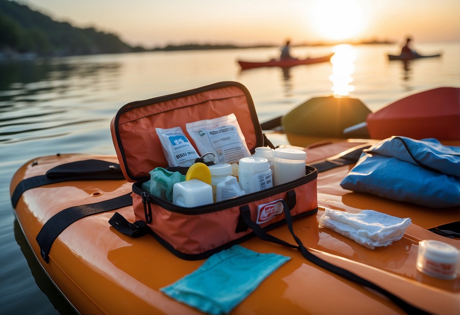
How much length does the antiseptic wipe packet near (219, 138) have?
13.0 cm
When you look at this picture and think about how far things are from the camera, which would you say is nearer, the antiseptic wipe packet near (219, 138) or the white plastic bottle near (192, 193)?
the white plastic bottle
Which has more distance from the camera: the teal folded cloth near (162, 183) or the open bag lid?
the open bag lid
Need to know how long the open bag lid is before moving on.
26.2 cm
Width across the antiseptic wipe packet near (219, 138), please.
9.3 cm
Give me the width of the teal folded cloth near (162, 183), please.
6.6 cm
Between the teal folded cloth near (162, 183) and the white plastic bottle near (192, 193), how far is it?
8.0 cm
